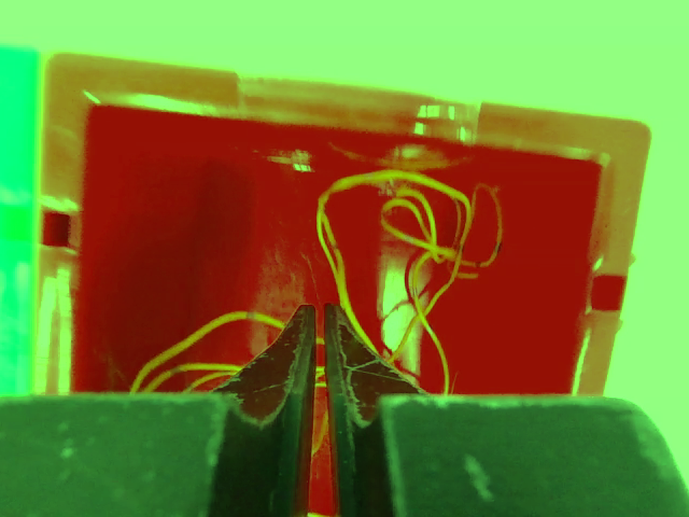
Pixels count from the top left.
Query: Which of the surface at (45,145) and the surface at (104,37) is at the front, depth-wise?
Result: the surface at (45,145)
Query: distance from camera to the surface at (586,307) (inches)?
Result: roughly 3.8 inches
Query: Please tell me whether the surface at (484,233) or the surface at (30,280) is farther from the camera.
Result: the surface at (484,233)
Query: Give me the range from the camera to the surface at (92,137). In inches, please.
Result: roughly 3.5 inches
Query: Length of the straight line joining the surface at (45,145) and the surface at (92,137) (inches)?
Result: roughly 0.4 inches
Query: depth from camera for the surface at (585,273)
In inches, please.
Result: roughly 3.8 inches
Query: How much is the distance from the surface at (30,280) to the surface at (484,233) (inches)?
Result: roughly 5.0 inches
